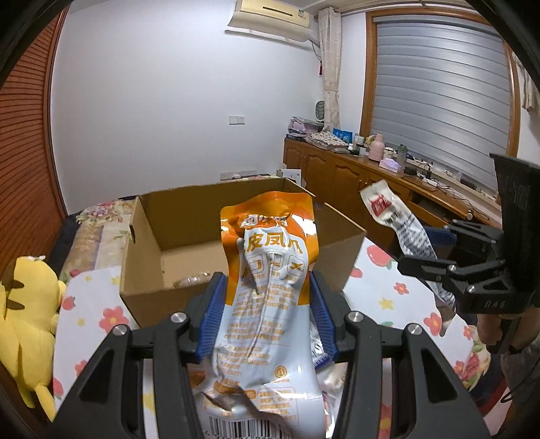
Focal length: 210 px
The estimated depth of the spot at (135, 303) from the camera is 0.15 m.
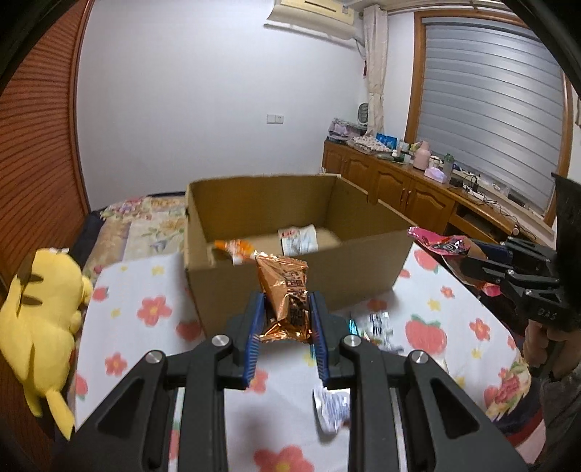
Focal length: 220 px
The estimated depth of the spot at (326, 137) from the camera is 2.21 m.
